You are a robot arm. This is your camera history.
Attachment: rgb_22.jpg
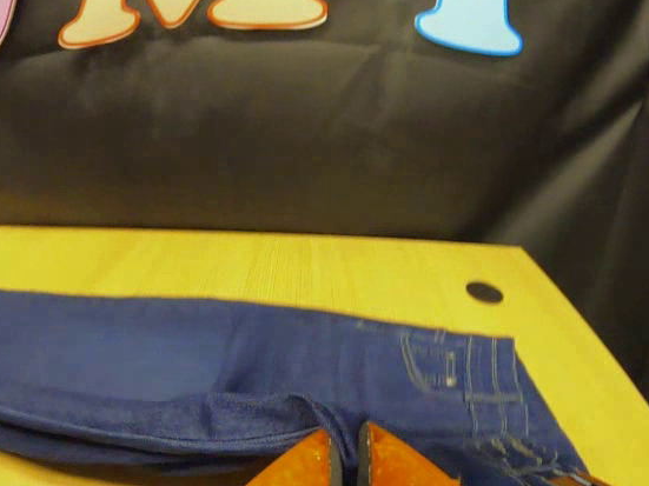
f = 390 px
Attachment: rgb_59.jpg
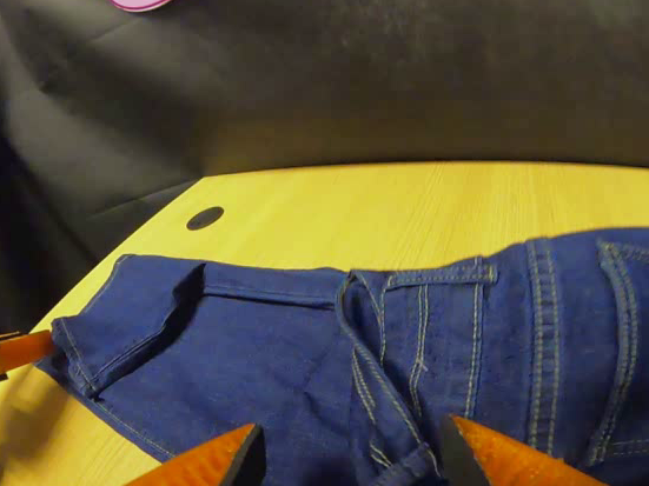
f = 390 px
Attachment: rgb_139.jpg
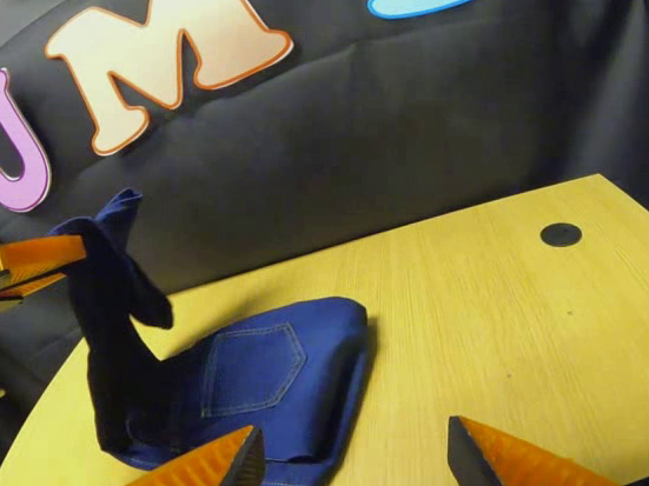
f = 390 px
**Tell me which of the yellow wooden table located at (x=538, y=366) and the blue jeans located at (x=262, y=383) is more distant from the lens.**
The blue jeans

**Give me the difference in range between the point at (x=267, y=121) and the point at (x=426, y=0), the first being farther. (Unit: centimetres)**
12.8 centimeters

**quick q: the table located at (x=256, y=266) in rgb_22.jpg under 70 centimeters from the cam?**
Yes

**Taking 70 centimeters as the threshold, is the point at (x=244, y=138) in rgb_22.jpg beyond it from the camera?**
No

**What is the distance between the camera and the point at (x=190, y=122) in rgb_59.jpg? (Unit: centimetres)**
53.4 centimeters

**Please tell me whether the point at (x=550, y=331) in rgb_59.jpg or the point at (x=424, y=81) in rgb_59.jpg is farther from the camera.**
The point at (x=424, y=81) in rgb_59.jpg

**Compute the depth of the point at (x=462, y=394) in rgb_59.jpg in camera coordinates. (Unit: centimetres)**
15.7 centimeters

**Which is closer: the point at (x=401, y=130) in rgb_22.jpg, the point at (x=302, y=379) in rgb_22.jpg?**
The point at (x=302, y=379) in rgb_22.jpg

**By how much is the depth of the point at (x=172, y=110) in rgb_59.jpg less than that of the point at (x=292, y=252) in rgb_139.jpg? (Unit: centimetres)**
14.6 centimeters

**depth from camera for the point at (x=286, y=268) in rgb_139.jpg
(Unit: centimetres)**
66.0 centimeters

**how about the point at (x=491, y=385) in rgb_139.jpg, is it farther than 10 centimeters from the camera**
Yes

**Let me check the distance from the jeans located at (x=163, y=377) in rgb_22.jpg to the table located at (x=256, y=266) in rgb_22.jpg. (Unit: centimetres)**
23.3 centimeters

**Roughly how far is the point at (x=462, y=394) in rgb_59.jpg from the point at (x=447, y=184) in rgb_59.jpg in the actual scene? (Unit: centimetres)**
31.3 centimeters

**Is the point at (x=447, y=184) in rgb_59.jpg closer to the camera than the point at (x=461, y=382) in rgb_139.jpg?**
No

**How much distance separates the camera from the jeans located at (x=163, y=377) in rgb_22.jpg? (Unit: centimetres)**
28.3 centimeters

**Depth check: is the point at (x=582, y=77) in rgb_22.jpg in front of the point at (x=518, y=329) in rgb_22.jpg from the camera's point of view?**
No

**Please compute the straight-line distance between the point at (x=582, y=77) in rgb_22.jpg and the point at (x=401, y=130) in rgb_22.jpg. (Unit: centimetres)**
36.2 centimeters

